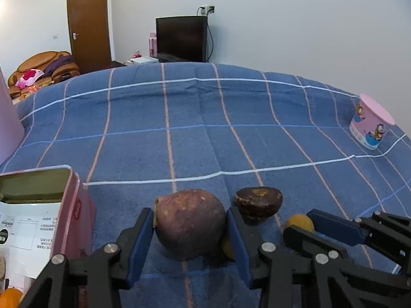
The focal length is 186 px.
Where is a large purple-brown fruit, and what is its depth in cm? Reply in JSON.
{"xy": [190, 228], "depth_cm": 10.2}
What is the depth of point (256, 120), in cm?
27.1
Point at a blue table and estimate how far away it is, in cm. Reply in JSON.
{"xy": [195, 140], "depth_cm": 22.8}
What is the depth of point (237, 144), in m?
0.23
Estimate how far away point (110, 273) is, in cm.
6.1
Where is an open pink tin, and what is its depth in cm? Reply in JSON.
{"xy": [74, 216], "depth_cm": 10.9}
